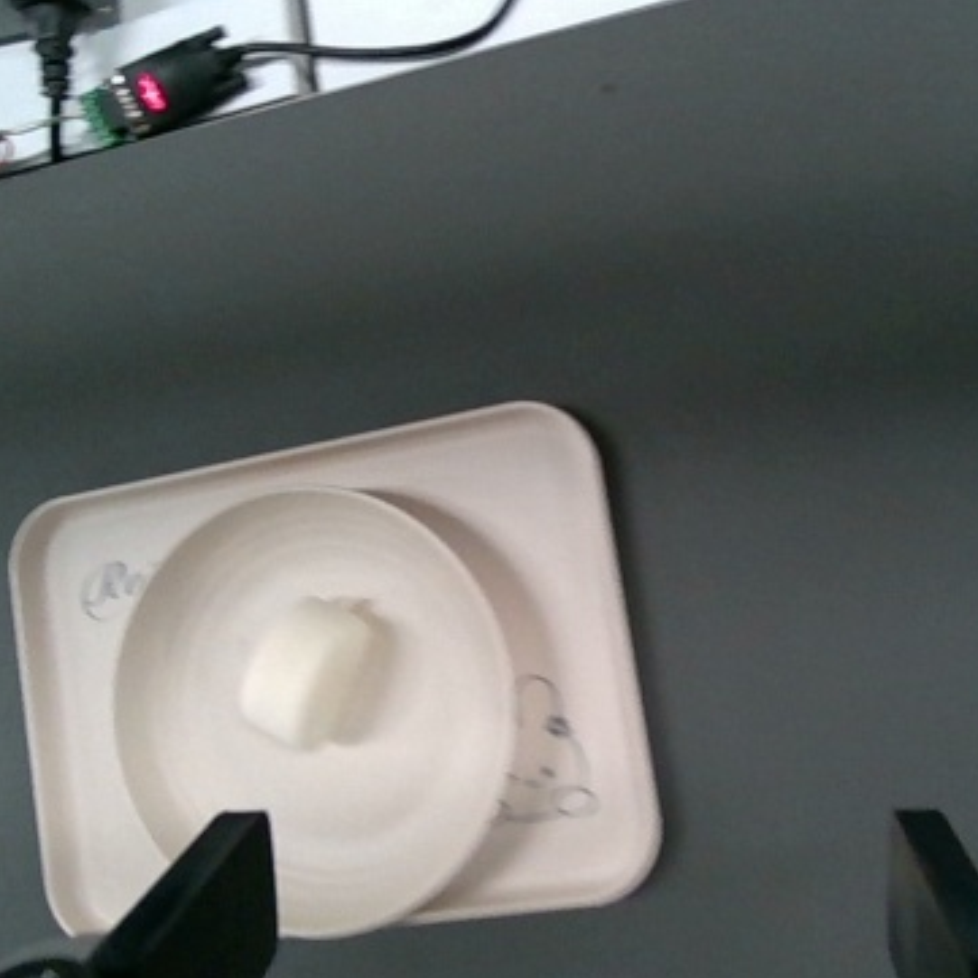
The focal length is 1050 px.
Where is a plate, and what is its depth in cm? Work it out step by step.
Location: (380, 811)
Edge pixels: (141, 597), (495, 811)
Size in pixels = √((495 − 141)² + (811 − 597)²) = 414 px
Actual size ≈ 19.5 cm
Distance from the camera = focal length × actual size ÷ size in pixels = 1050 × 19.5 ÷ 414 = 49.5 cm
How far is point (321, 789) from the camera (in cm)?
48.5
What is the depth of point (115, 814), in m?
0.511
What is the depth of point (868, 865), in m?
0.437
